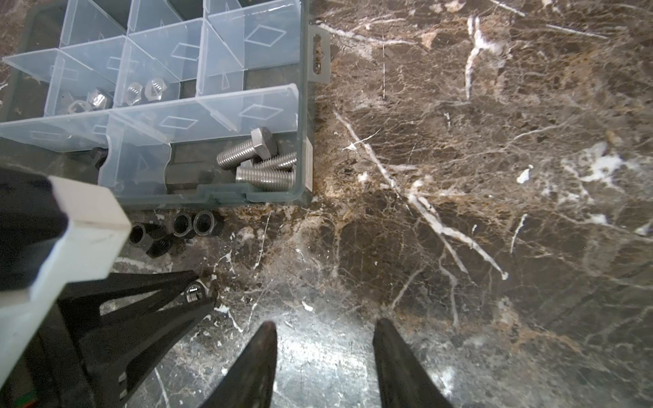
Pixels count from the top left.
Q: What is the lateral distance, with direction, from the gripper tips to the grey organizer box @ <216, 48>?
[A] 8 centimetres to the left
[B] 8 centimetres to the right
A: A
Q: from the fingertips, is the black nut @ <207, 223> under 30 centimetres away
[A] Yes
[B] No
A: A
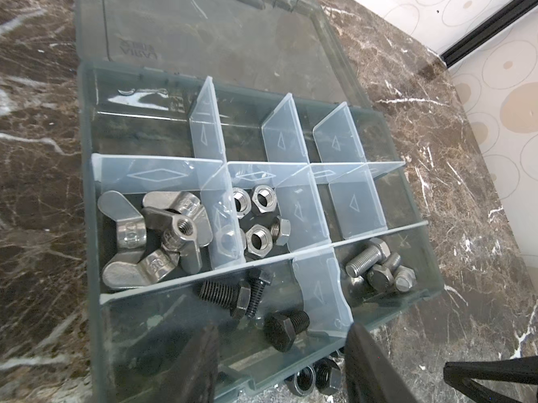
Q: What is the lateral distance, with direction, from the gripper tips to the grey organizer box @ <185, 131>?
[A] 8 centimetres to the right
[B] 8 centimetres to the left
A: B
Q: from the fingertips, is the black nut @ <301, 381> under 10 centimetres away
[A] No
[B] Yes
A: A
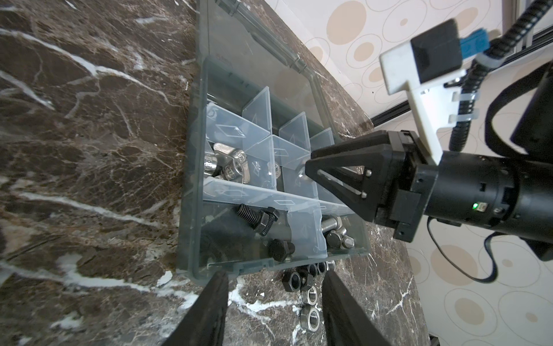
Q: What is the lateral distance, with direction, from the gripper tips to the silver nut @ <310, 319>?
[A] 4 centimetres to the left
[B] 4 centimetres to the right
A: B
